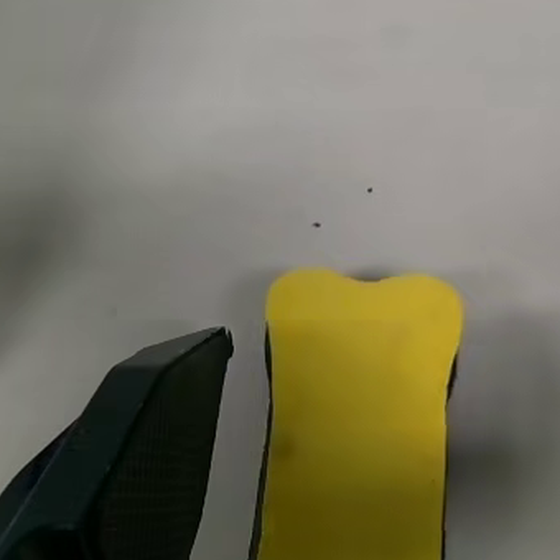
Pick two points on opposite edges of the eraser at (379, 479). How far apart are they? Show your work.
Actual span ≈ 2.8 cm
Opposite edges: (265, 473), (444, 483)
Span in pixels = √((444 − 265)² + (483 − 473)²) = 179 px
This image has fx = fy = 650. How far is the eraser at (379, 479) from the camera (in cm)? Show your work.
Depth = focal length × actual span ÷ span in pixels = 650 × 2.8 ÷ 179 = 10.2 cm
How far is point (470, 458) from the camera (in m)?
0.12
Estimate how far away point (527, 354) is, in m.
0.12
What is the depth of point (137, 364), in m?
0.08
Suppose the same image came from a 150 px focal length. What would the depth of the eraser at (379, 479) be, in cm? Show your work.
Depth = focal length × actual span ÷ span in pixels = 150 × 2.8 ÷ 179 = 2.3 cm
